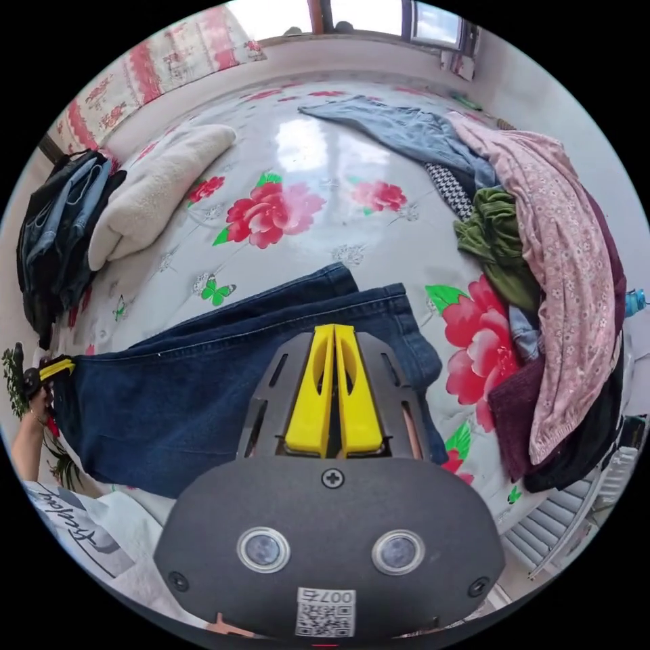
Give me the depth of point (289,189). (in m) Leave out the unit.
0.255
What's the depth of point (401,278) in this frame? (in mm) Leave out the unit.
214
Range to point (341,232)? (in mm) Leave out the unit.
231
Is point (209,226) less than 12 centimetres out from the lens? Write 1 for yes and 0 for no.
0
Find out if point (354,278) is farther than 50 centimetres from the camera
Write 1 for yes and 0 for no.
0
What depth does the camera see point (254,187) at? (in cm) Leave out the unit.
26.3
